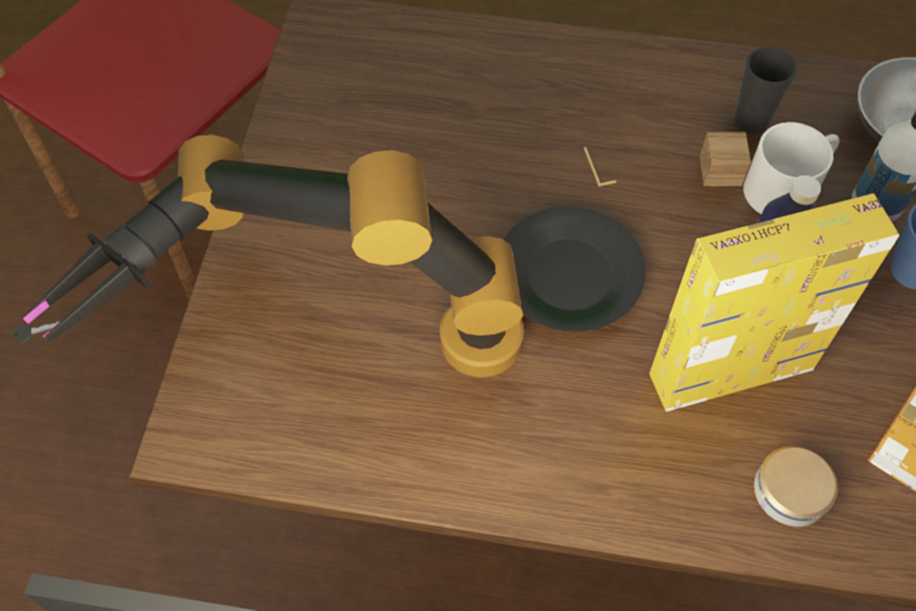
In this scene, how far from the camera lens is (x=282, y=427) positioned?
4.051 feet

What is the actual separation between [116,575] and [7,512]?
0.264 metres

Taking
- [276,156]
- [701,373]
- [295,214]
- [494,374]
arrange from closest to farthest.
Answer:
[295,214], [701,373], [494,374], [276,156]

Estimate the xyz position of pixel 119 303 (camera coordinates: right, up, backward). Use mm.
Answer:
(-735, 5, -2299)

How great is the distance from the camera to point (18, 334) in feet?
3.792

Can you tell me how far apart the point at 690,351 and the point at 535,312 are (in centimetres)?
23.7

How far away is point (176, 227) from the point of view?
3.970 feet

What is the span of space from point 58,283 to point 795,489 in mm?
848

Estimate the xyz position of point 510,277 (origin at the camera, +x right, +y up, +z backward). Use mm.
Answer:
(57, 31, -1157)

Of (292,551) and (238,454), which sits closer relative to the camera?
(238,454)

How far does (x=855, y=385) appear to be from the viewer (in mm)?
1264

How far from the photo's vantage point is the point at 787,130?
136.7 cm

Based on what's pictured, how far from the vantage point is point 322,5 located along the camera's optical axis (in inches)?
62.33

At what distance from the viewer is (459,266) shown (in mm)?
1097

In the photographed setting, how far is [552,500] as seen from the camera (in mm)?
1190

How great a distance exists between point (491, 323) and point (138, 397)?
124.2cm

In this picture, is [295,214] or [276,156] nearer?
[295,214]
